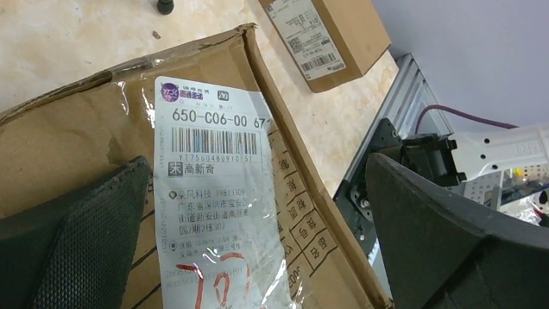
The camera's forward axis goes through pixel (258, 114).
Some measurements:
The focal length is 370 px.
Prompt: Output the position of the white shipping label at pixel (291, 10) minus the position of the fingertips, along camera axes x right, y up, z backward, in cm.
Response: 4.7, 16.7, -37.9

